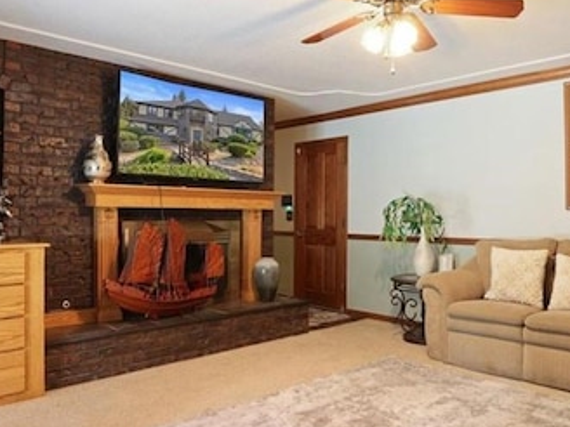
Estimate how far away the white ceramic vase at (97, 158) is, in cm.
388.9
